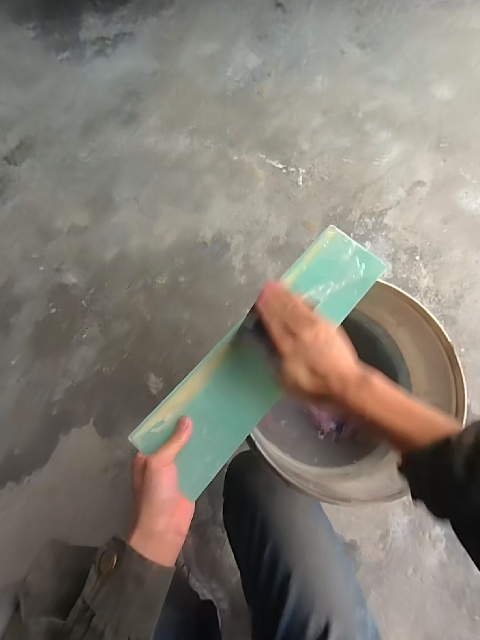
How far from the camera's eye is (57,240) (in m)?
0.79

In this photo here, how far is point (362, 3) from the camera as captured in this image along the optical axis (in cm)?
104.6

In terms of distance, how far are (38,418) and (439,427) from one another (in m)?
0.81

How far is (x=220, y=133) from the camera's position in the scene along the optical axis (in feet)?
2.90

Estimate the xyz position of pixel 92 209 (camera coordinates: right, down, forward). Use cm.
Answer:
(-43.3, -32.5, 81.6)

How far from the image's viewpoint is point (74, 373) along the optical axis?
71.3 centimetres

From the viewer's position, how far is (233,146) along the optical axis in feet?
2.88

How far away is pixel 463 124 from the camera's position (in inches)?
35.57

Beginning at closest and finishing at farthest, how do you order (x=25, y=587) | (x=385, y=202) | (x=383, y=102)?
(x=25, y=587), (x=385, y=202), (x=383, y=102)

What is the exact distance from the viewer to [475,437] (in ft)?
0.73

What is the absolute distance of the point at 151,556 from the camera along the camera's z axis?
253 mm

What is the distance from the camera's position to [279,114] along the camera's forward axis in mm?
910

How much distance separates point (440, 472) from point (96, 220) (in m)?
0.93

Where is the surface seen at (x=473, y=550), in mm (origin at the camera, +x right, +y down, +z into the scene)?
(190, 188, 226)

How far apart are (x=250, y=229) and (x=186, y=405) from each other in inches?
24.23

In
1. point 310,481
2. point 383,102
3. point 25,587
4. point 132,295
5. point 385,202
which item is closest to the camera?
point 25,587

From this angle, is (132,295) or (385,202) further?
(385,202)

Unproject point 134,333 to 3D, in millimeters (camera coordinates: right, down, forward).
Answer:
(-282, 35, 740)

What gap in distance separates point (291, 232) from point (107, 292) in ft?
1.81

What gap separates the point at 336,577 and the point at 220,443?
0.810 feet

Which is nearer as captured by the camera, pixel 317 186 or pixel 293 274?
pixel 293 274

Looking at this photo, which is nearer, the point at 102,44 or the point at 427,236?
the point at 427,236

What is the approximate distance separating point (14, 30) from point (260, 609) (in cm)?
172.9
